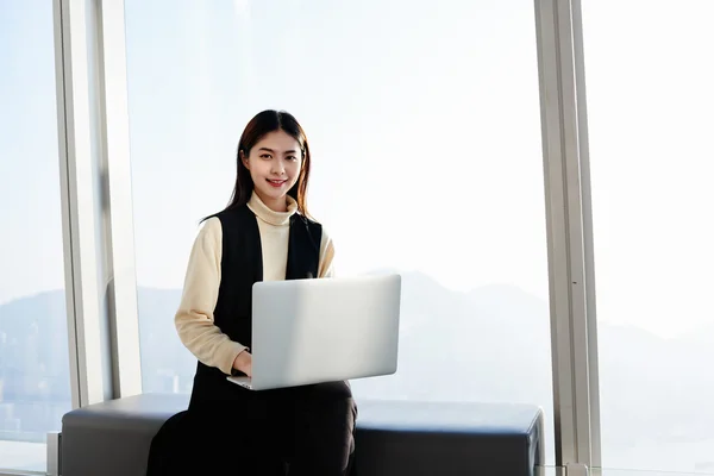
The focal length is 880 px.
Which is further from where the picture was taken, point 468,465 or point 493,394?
point 493,394

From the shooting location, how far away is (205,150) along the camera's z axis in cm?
292

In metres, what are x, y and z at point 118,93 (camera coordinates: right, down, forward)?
(-0.81, -0.49, 2.97)

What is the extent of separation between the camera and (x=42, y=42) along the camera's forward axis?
9.80 feet

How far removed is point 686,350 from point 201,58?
1.76m

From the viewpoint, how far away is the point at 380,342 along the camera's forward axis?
203 centimetres

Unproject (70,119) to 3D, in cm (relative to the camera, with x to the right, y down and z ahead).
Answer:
(-92, -38, 282)

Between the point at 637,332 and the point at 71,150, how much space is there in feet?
5.94

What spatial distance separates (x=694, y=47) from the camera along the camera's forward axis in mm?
2291

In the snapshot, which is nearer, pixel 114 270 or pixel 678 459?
pixel 678 459

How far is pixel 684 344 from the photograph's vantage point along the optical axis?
230cm

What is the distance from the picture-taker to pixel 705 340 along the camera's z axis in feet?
7.48

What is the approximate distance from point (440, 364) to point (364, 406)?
287mm

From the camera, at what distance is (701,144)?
228cm

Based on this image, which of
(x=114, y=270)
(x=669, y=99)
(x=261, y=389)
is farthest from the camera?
(x=114, y=270)

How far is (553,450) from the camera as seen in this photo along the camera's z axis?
2439mm

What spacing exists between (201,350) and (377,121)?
0.96 metres

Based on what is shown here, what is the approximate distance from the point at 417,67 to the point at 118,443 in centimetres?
139

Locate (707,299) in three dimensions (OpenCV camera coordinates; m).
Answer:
(0.91, 0.16, 2.28)

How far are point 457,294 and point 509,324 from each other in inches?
7.0

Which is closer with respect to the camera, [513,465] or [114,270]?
[513,465]

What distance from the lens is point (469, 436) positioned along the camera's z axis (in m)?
2.13

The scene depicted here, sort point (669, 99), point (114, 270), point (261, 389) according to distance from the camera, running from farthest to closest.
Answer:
point (114, 270) > point (669, 99) > point (261, 389)
